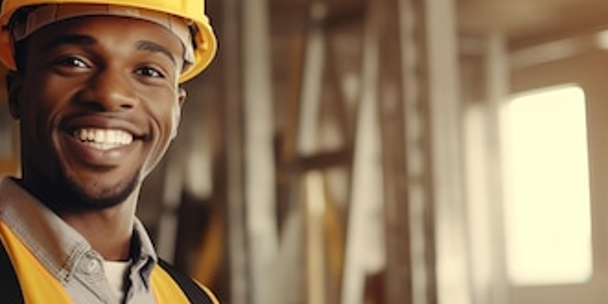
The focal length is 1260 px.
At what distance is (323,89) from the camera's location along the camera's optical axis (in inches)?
663

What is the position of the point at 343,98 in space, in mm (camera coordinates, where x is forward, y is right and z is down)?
(8375, 262, -354)

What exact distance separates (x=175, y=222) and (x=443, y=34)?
20.0 ft

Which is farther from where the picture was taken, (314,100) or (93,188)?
(314,100)

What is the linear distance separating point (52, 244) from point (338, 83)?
6363mm

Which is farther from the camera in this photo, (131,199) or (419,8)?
(419,8)

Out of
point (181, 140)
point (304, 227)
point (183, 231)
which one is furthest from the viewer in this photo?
point (181, 140)

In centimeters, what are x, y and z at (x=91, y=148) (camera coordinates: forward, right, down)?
(213, -36, -1)

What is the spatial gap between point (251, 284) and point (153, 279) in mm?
5252

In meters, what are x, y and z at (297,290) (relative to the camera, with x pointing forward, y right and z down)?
(8.10, -0.04, 0.88)

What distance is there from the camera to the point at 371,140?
8162 mm

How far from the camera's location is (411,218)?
5921 mm

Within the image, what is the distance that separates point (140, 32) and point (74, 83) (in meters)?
0.17

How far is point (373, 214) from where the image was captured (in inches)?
660

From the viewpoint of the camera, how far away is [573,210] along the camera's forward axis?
16.6 m

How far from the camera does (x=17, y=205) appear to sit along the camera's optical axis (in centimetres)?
220

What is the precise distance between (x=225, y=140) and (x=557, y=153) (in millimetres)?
9654

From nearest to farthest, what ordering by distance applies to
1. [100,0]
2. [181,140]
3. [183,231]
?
[100,0]
[183,231]
[181,140]

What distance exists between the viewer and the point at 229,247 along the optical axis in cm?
768

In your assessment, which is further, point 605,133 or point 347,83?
point 605,133

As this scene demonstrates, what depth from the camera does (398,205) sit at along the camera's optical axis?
19.6 ft

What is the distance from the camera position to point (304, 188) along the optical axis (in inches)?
333

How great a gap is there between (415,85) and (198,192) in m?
6.31
